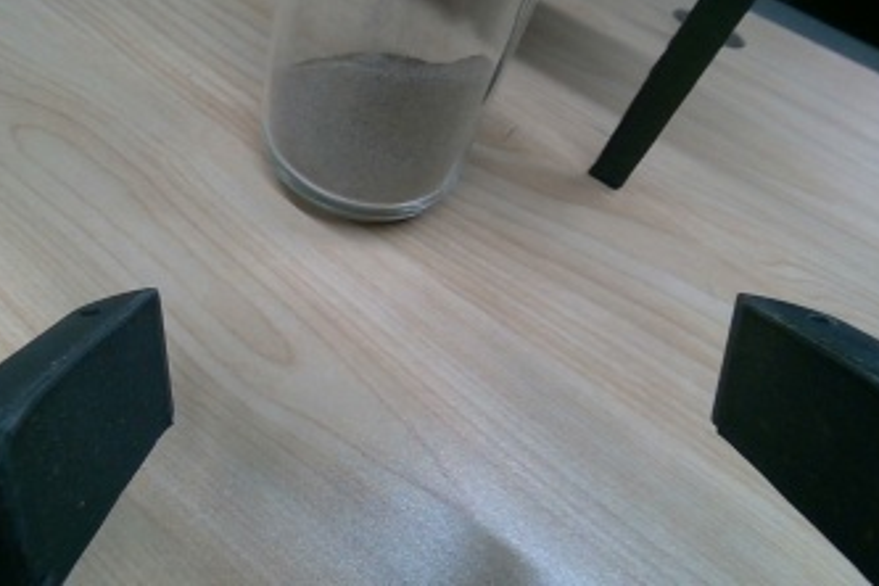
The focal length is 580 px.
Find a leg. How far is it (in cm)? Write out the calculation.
Pixel: (677, 72)
Edges: (666, 48), (704, 73)
Span in pixels = sqrt((704 - 666)^2 + (73 - 48)^2) = 45 px
Actual span ≈ 1.2 cm
Depth = focal length * actual span / span in pixels = 580 * 1.2 / 45 = 15.5 cm
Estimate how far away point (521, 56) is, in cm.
23.7
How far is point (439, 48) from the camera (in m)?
0.119
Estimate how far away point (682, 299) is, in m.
0.166
